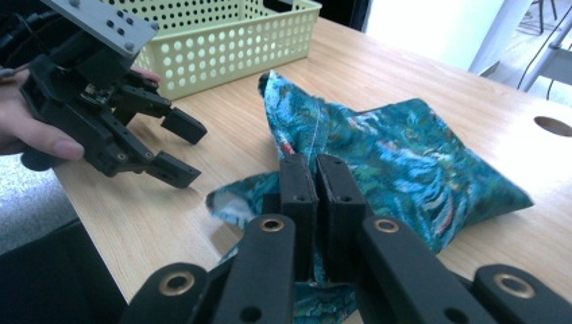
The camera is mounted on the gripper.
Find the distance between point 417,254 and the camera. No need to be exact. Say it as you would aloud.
sixty millimetres
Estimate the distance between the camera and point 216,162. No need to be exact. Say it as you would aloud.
two hundred ninety-four millimetres
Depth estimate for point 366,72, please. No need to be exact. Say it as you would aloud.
four hundred eighty-four millimetres
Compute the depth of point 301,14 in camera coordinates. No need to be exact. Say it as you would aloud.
four hundred thirty-four millimetres
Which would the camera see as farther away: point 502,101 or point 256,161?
point 502,101
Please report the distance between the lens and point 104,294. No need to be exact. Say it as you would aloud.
two hundred sixty-eight millimetres
